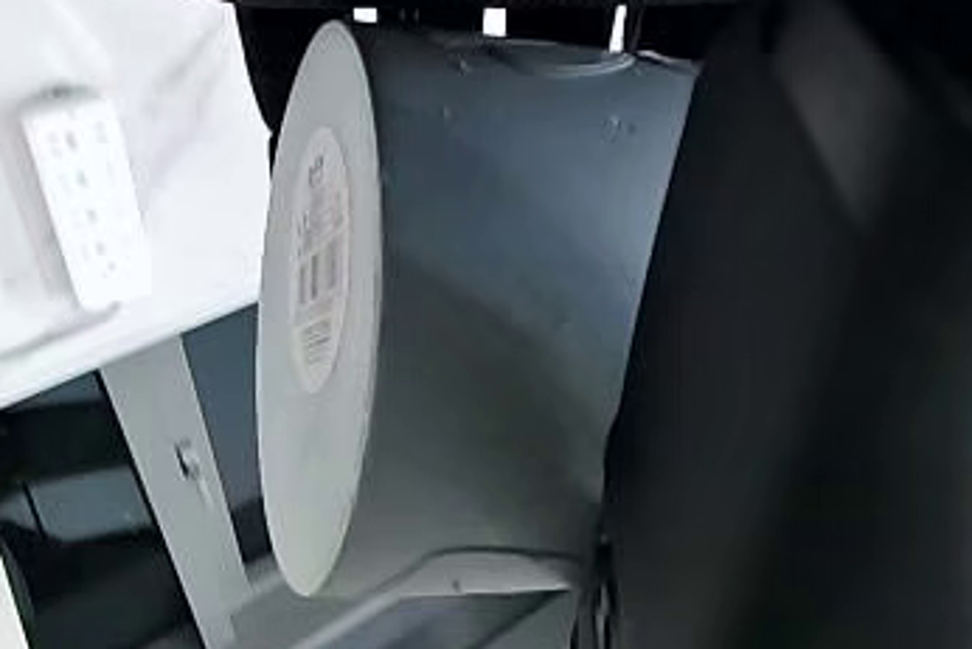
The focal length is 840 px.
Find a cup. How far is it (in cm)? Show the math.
Pixel: (450, 330)
Edge pixels: (424, 565), (495, 39)
Size in the image = √((495 − 424)² + (565 − 39)²) = 531 px
Actual size ≈ 5.3 cm
Distance from the camera = focal length × actual size / size in the image = 840 × 5.3 / 531 = 8.4 cm
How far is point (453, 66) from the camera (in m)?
0.09
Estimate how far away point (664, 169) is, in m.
0.08
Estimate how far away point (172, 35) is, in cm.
77.5
